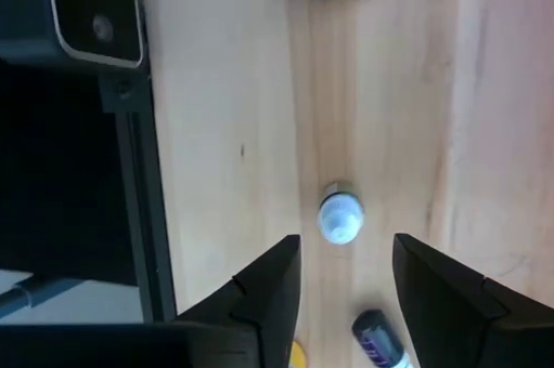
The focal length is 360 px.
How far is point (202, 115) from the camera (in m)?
0.170
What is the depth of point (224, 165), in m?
0.174
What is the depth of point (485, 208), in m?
0.170
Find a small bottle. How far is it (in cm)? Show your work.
Location: (374, 334)
Endpoints: (372, 360), (400, 343)
Apparent size = √((400 − 372)² + (360 − 343)²) = 33 px
True size ≈ 1.7 cm
Depth = focal length × true size ÷ apparent size = 360 × 1.7 ÷ 33 = 18.5 cm
